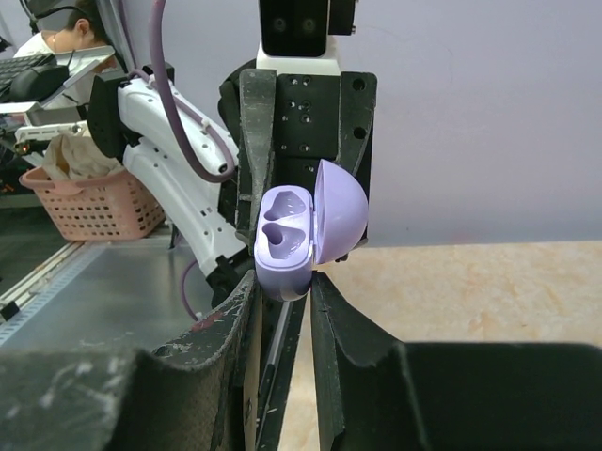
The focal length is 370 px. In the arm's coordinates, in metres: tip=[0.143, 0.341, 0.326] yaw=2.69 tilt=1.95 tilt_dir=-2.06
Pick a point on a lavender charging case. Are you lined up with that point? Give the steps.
Lavender charging case: pixel (304, 234)
Where the gripper would land if it went straight down: (291, 278)
Gap right in the picture ≈ 0.007 m
Gap up in the picture ≈ -0.008 m, ignoring height (the point only appears above the landing spot because of the viewpoint)
Picture right, in the arm's axes = (cos(yaw), sin(yaw)) = (cos(2.69), sin(2.69)) = (-0.900, 0.436)
Picture up, in the arm's axes = (-sin(yaw), cos(yaw)) = (-0.436, -0.900)
Move = gap right * picture right + gap up * picture up = 0.007 * (-0.900, 0.436) + (-0.008) * (-0.436, -0.900) = (-0.003, 0.010) m
New position = tip + move = (0.143, 0.341) + (-0.003, 0.010) = (0.140, 0.351) m
Length of the move = sqrt((-0.003)^2 + 0.010^2) = 0.010 m
Lined up (within 0.02 m)? 0.010 < 0.02, so yes
